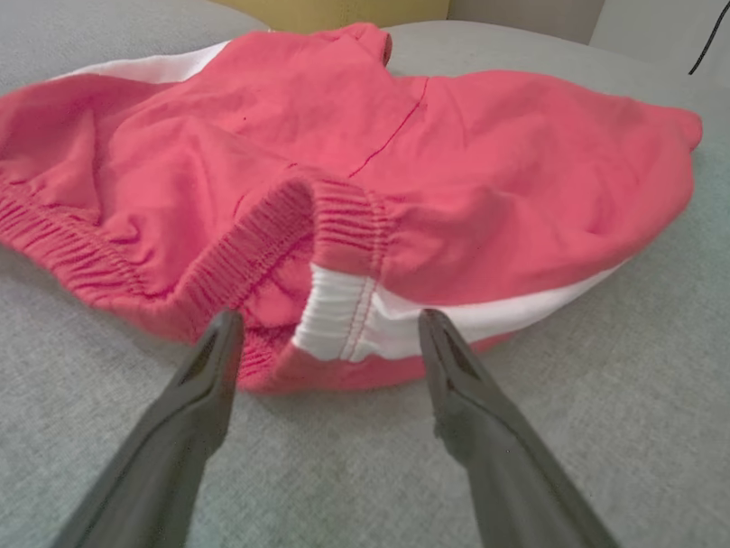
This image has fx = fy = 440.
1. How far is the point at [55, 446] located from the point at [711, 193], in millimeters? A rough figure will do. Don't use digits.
three hundred sixteen millimetres
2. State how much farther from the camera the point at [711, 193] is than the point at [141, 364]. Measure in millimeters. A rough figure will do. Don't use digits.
one hundred twenty-nine millimetres
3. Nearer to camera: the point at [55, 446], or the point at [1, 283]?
the point at [55, 446]
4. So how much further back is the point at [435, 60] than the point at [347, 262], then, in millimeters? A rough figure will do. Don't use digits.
two hundred sixty-four millimetres
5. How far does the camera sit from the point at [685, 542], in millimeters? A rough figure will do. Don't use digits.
one hundred twelve millimetres
